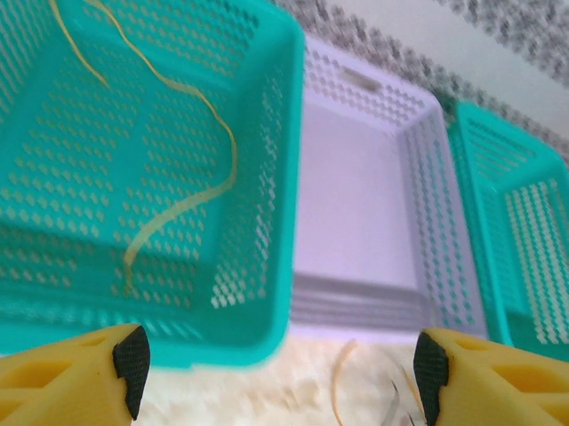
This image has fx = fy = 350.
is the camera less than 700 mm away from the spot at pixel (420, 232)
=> yes
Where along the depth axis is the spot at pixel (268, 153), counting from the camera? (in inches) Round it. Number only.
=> 13
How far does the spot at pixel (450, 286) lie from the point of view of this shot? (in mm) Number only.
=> 416
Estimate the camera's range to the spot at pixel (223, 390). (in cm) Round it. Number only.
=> 31
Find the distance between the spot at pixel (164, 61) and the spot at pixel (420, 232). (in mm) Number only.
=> 384
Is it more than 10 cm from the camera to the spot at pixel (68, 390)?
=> no
